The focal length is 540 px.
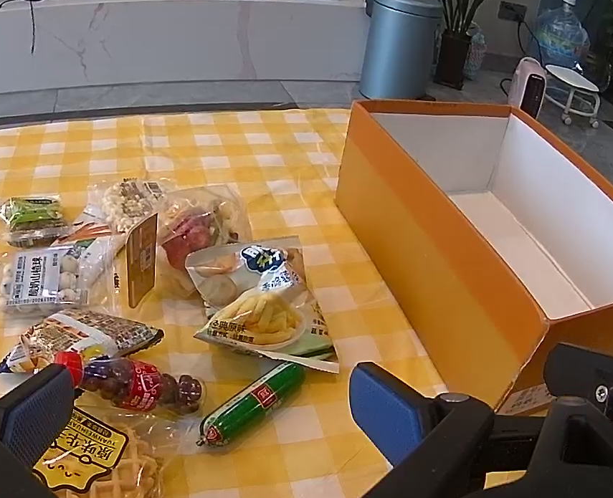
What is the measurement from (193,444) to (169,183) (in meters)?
0.304

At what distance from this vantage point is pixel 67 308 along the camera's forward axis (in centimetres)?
37.4

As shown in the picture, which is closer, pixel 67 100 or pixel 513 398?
pixel 513 398

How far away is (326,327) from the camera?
0.382m

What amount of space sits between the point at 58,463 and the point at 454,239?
29.3 centimetres

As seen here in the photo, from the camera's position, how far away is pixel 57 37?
1494 mm

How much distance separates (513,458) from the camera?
9.4 centimetres

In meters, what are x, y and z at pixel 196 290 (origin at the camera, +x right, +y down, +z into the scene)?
(-0.088, 0.034, 0.422)

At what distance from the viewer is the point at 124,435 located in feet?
0.926

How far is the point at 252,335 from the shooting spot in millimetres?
357

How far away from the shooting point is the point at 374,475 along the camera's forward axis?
0.321m

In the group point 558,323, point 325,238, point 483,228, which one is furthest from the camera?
point 483,228

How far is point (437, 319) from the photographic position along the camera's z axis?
0.395 m

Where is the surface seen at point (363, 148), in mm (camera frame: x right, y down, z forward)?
(53, -91, 486)

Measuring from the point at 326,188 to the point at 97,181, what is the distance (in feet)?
0.799

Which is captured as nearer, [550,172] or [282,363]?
[282,363]

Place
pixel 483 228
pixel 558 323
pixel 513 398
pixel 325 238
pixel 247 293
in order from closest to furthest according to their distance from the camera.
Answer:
pixel 558 323 < pixel 513 398 < pixel 247 293 < pixel 325 238 < pixel 483 228

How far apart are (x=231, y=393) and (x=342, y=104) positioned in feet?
5.085

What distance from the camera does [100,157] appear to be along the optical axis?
1.841 ft

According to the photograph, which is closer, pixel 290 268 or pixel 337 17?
pixel 290 268

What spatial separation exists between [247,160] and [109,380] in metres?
0.364

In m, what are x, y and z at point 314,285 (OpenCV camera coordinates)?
(0.007, 0.031, 0.452)

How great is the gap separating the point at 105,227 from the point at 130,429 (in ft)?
0.708
